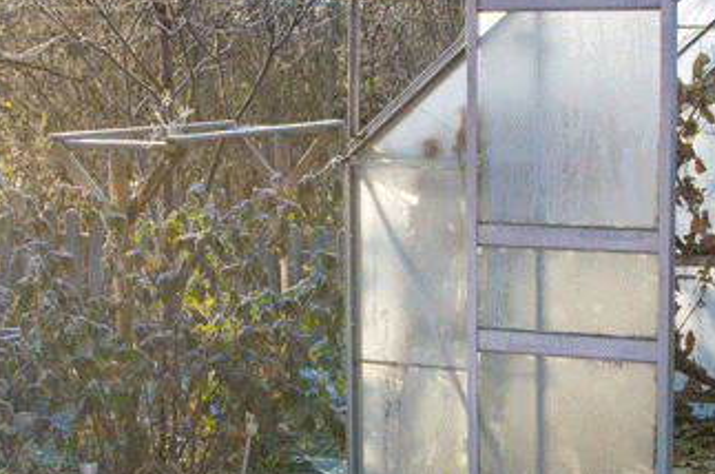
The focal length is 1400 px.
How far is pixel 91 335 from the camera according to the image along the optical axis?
6.83 metres

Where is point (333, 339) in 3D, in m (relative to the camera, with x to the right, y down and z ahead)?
(-0.12, 0.53, 7.22)

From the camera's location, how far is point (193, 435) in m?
7.28

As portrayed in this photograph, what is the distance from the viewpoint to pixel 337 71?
12.7 m

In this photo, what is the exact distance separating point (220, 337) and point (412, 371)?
143cm

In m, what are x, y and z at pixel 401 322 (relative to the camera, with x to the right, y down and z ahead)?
(0.20, 0.37, 6.13)

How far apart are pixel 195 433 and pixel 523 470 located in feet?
6.91

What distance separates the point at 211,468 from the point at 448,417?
186 centimetres

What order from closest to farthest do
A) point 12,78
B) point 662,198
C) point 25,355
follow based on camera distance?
point 662,198 < point 25,355 < point 12,78

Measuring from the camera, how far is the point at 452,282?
5976 mm

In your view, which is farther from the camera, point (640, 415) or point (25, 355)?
point (25, 355)

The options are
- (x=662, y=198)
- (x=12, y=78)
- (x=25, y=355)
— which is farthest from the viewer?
(x=12, y=78)

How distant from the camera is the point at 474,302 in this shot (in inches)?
230

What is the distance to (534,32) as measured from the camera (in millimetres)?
5696

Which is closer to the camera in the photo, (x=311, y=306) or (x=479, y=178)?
(x=479, y=178)

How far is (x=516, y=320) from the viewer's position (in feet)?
19.0

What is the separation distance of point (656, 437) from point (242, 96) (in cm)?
726

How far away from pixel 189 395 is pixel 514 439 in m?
2.01

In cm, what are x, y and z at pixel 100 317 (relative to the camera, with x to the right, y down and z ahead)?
(-127, 40, 709)

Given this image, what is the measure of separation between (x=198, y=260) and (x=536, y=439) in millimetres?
2242

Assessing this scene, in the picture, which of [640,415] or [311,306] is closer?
[640,415]

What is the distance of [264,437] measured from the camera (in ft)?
24.2

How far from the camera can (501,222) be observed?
5.80 m
